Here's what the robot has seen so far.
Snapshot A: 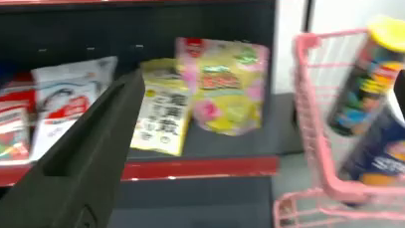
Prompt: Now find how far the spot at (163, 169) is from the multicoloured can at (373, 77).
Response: ~0.446 m

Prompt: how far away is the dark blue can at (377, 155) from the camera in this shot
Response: ~0.372 m

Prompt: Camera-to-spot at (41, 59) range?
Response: ~0.898 m

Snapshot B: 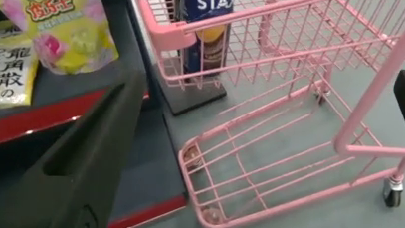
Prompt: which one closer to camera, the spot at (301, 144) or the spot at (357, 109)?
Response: the spot at (357, 109)

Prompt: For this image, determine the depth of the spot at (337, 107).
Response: ~1.171 m

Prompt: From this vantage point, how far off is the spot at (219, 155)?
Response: ~1.086 m

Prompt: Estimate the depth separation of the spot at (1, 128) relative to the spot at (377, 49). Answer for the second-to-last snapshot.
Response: ~0.333 m

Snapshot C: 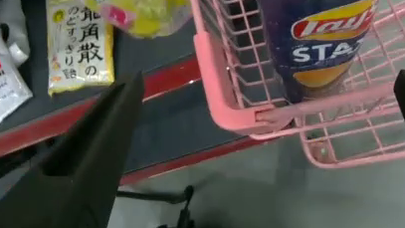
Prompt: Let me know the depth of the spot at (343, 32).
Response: ~0.164 m

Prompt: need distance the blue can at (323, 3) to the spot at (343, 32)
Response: ~0.041 m

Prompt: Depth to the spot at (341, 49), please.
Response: ~0.188 m

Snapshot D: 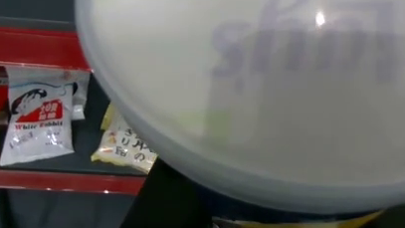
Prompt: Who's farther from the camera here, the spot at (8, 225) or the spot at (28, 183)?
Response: the spot at (8, 225)

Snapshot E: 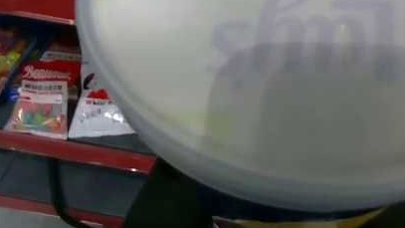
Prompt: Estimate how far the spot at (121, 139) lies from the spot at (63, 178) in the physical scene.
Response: ~0.497 m

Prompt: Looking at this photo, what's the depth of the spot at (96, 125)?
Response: ~0.715 m

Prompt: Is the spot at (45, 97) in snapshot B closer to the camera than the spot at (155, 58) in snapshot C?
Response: nope

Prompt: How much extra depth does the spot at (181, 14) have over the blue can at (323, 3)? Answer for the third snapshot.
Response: ~0.374 m

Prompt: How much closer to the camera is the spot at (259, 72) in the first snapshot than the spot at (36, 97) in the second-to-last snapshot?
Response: 0.144 m

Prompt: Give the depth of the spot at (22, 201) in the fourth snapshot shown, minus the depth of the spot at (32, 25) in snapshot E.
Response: 0.253 m

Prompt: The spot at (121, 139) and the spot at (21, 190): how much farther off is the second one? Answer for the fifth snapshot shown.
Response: ~0.391 m

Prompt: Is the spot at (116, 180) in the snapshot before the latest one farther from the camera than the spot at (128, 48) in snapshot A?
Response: nope

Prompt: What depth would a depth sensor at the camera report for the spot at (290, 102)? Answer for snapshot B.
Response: ~1.189 m

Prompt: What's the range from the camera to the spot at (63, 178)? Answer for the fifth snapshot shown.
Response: ~1.110 m

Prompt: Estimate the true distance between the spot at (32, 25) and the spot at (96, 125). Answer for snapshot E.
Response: ~0.335 m

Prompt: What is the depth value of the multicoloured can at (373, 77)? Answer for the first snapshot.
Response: ~0.458 m

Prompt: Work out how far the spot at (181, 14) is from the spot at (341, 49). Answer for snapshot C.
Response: ~0.355 m

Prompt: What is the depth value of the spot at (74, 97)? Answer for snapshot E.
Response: ~0.755 m

